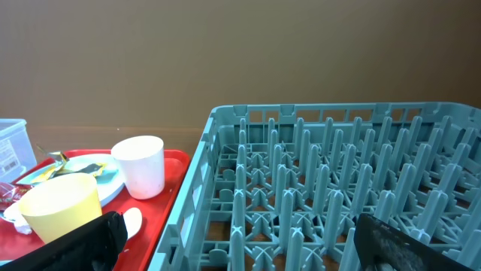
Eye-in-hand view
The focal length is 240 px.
[request] Project the fingertip-to-cup @ (137,153) vector onto the approach axis: how long is it? In cm, please.
[reply] ~25.3 cm
